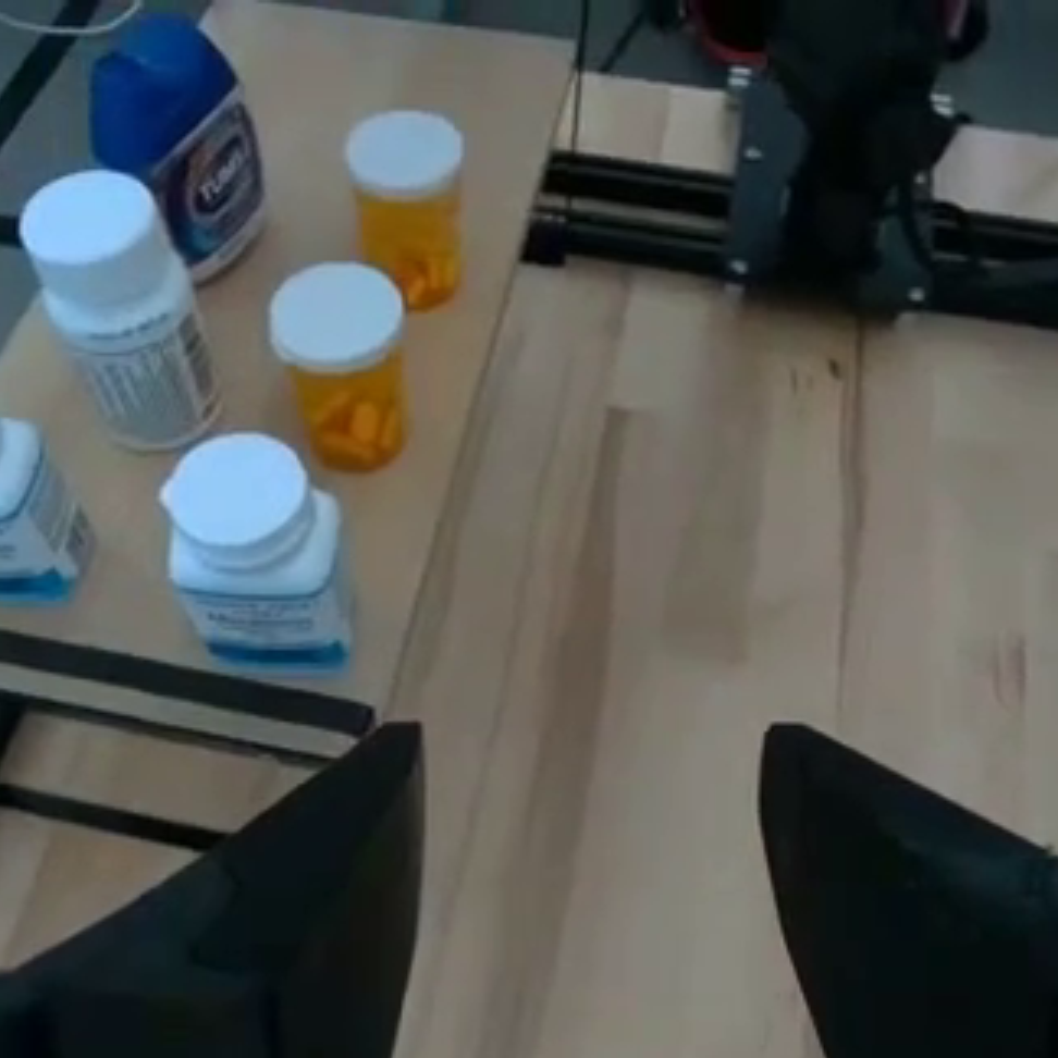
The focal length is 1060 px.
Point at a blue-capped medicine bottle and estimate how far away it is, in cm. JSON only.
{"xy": [174, 135], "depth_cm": 38.9}
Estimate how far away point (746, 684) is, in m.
0.525
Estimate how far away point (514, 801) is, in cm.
49.3
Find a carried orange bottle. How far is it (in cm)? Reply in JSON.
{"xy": [400, 145], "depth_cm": 39.8}
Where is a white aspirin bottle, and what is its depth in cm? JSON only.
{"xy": [256, 566], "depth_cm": 30.1}
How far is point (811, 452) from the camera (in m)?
0.598
